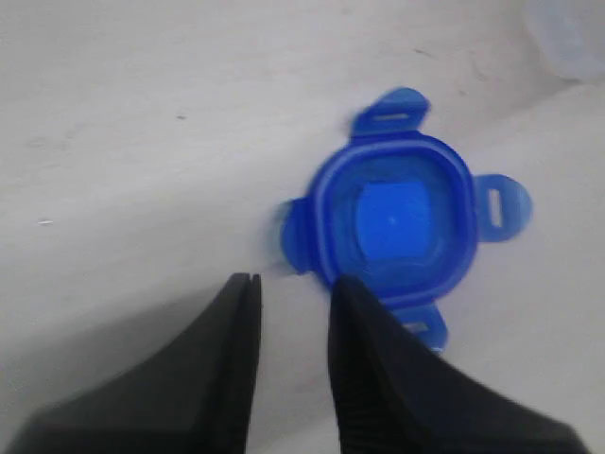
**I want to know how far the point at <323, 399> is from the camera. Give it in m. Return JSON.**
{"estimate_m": 0.210}

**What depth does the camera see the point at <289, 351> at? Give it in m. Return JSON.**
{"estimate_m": 0.208}

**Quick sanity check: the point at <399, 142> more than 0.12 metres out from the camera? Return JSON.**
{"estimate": true}

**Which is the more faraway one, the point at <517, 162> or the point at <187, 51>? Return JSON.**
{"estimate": "point at <517, 162>"}

